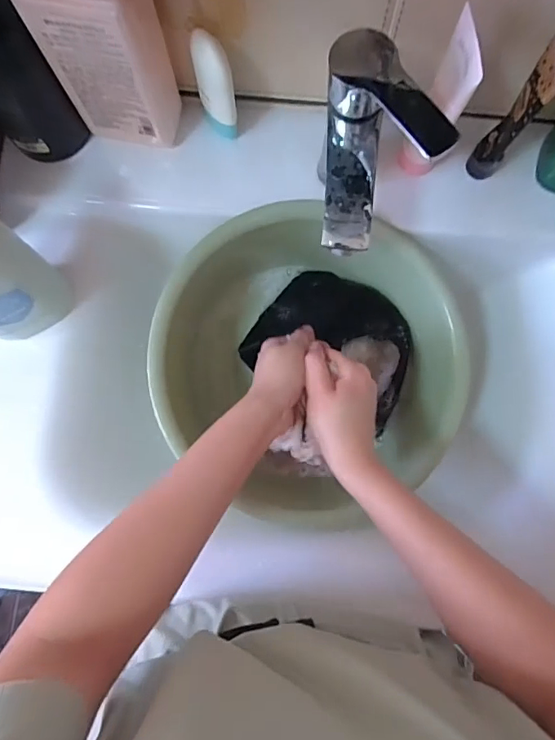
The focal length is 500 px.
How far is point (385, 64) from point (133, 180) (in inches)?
11.26

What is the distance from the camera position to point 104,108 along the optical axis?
457 millimetres

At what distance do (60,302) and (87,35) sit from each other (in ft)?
0.745

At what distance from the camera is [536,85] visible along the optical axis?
382mm

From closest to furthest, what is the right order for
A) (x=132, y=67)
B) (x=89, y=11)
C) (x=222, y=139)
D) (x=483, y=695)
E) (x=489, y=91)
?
(x=483, y=695) → (x=89, y=11) → (x=132, y=67) → (x=489, y=91) → (x=222, y=139)

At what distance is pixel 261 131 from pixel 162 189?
0.121m

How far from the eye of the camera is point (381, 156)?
1.652 ft

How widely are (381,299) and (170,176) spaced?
0.264m

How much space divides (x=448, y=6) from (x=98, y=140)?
35.5 centimetres

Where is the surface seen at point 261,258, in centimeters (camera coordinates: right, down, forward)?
(-1.9, -13.3, 59.1)

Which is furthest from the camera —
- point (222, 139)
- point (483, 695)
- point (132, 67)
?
point (222, 139)

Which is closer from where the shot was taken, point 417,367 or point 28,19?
point 28,19

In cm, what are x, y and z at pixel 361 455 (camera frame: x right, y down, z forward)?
(6.7, 6.8, 39.3)

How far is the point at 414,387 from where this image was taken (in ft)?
1.806

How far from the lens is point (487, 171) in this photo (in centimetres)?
48.0

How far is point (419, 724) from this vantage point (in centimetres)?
24.5

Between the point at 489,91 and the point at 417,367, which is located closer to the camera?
the point at 489,91

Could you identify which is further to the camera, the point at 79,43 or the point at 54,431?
the point at 54,431

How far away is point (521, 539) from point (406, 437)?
0.153 meters

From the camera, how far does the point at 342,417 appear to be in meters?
0.399

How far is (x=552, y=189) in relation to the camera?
496 millimetres

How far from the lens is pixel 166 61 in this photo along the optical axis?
1.473ft

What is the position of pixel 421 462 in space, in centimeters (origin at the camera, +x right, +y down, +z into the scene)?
(14.3, 9.2, 49.2)
